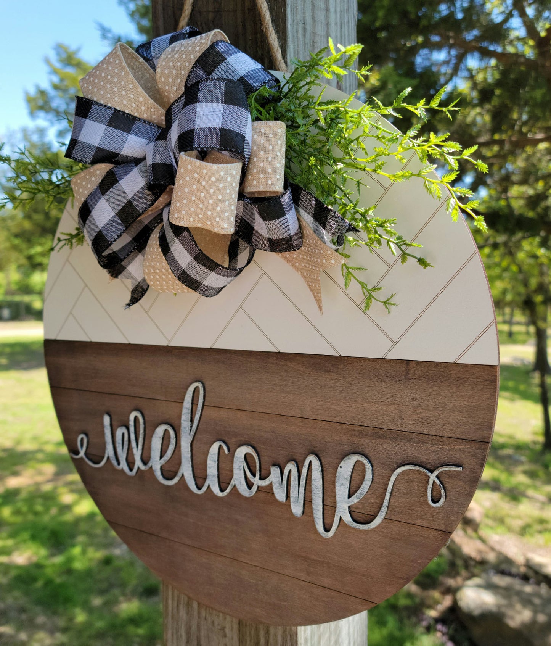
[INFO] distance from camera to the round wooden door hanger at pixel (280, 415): 619 millimetres.
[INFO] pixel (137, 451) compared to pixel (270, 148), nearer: Pixel (270, 148).
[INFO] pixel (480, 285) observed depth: 536 millimetres.
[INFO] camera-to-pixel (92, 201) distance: 579 millimetres.
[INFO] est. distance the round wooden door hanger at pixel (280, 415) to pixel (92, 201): 249 millimetres.
